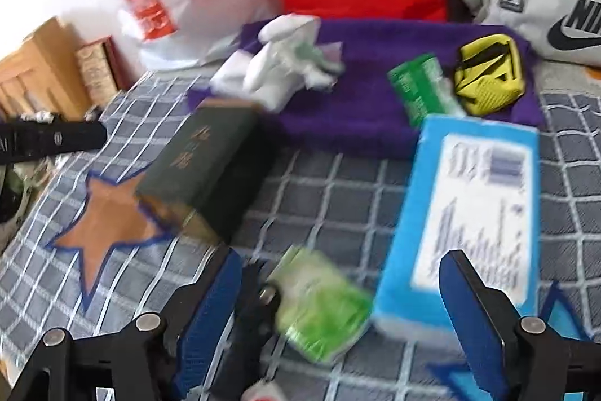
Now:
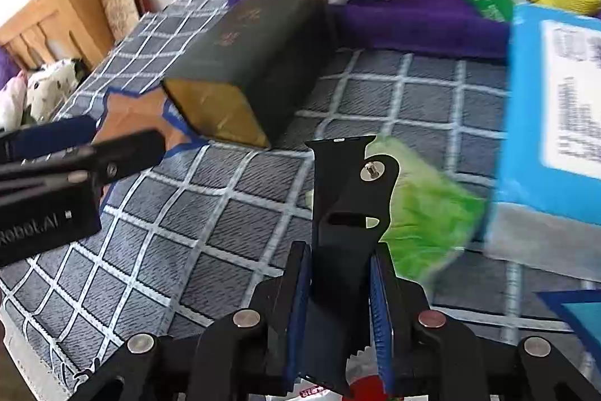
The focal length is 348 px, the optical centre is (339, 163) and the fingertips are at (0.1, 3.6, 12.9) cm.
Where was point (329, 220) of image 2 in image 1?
[240, 320]
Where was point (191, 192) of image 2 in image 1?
[165, 281]
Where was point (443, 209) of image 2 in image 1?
[343, 308]
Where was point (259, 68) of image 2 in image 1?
[209, 190]
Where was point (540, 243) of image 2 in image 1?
[419, 335]
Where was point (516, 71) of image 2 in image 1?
[409, 197]
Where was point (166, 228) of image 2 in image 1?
[148, 309]
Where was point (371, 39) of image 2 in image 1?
[307, 141]
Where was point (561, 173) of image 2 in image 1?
[425, 295]
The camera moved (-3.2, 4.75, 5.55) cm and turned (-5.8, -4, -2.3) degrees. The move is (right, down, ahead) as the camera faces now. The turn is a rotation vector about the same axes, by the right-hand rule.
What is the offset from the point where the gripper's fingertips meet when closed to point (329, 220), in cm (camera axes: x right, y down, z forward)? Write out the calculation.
In image 1: (240, 320)
Lens distortion: too large to triangulate
Depth ~ 12.7 cm
Right of the camera = (x - centre x) * depth / focal length = (329 - 339) * 12.7 / 348 = -0.4 cm
Down from the camera = (y - centre y) * depth / focal length = (220 - 163) * 12.7 / 348 = 2.1 cm
From the fingertips = (right, down, depth) - fingertips = (-0.4, 2.1, 12.7) - (0.1, 3.6, 12.9) = (-0.5, -1.5, -0.2) cm
Between the fingers? maybe
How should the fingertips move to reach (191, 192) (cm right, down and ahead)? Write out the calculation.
In image 1: (165, 281)
Lens distortion: too large to triangulate
Depth ~ 22.1 cm
Right of the camera ~ -10.0 cm
Down from the camera ~ 1.9 cm
From the fingertips = (right, down, depth) - fingertips = (-10.0, 1.9, 22.1) - (0.1, 3.6, 12.9) = (-10.1, -1.7, 9.2) cm
Between the fingers? no
